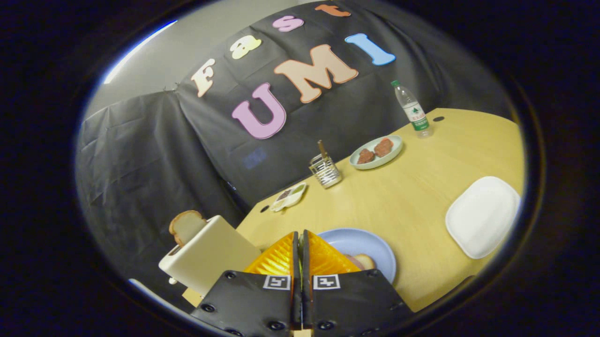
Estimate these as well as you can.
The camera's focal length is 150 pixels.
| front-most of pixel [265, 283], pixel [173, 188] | pixel [265, 283] |
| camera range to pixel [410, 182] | 0.28 metres |
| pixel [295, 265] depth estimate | 0.09 metres |
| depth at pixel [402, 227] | 0.20 metres |
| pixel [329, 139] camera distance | 0.78 metres |
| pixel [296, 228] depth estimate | 0.40 metres |
